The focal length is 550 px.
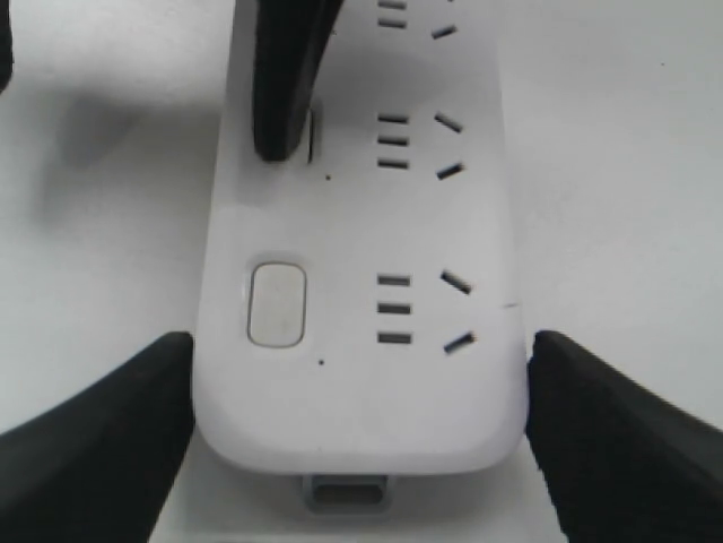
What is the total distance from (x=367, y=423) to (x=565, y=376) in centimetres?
3.9

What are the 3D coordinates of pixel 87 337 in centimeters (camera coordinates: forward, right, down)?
(13.4, -6.5, 2.2)

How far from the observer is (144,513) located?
0.182 feet

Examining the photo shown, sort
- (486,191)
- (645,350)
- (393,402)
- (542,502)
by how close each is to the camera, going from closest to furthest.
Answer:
(542,502) < (393,402) < (486,191) < (645,350)

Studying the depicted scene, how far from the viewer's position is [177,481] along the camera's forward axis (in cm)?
6.7

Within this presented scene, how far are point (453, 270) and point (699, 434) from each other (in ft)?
0.189

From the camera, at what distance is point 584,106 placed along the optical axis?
182 mm

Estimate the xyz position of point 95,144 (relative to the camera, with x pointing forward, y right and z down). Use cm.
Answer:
(15.2, -7.1, -2.8)

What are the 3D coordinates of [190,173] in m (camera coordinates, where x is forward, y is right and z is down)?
(0.153, -0.046, -0.020)

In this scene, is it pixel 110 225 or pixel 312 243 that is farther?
pixel 110 225

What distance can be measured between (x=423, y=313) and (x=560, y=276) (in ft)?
0.194

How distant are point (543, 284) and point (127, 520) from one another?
0.130 m

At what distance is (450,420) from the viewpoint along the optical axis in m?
0.113

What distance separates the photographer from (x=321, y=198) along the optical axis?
12.8cm

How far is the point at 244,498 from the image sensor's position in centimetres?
12.7

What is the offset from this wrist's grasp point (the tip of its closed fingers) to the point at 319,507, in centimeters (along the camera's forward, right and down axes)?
(0.6, -1.1, 2.6)

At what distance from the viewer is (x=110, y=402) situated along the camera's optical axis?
8.6cm

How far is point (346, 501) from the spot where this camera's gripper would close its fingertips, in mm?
27

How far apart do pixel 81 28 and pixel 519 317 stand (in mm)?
146

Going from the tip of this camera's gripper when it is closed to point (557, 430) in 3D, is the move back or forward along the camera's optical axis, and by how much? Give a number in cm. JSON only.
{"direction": "back", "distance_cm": 4.1}

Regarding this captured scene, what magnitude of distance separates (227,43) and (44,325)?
94 mm

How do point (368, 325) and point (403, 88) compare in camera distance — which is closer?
point (368, 325)

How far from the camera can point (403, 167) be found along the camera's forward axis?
13.7cm

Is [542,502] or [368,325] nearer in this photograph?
[542,502]

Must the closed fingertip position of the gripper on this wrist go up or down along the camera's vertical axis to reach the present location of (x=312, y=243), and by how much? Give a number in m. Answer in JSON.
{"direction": "up", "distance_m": 0.032}

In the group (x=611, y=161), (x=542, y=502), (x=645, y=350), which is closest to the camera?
(x=542, y=502)

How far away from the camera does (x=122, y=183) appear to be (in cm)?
14.9
